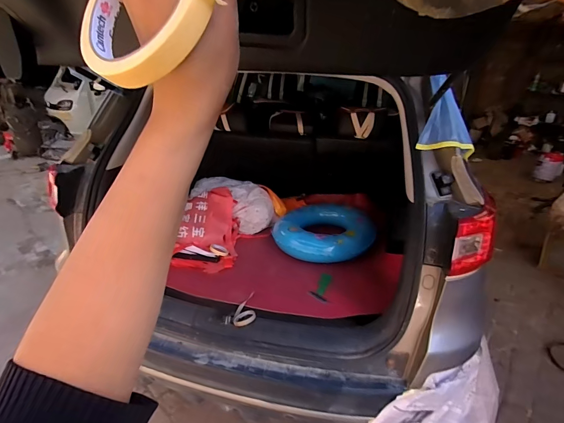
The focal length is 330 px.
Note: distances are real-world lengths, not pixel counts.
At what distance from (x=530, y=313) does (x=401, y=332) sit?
5.691 feet

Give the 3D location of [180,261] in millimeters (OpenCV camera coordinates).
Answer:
(-447, 220, 1435)

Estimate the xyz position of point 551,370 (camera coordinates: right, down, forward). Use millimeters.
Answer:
(1459, 862, 1823)

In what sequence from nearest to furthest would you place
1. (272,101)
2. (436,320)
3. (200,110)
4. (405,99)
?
(200,110) → (436,320) → (405,99) → (272,101)

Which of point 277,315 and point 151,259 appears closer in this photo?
point 151,259

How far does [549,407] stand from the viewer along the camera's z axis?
1598mm

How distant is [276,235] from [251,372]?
66.0 cm

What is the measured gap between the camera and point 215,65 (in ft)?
0.658

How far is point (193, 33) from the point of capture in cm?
17.2

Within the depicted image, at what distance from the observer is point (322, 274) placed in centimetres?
138.5

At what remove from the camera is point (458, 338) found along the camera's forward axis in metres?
0.954

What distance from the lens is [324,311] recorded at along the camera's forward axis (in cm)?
119.7

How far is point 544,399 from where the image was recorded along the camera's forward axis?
163.1cm

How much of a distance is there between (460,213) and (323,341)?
0.543 m

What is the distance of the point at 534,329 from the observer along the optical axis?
2047 mm

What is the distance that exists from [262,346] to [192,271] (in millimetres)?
501

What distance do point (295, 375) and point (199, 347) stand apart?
0.324m

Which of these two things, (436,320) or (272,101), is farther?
(272,101)

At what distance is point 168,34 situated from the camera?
6.53 inches

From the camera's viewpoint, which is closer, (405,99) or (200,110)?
(200,110)

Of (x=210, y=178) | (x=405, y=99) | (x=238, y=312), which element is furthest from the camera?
(x=210, y=178)

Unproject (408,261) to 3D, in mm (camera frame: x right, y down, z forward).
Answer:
(366, 147, 969)

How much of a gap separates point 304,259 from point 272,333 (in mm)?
472
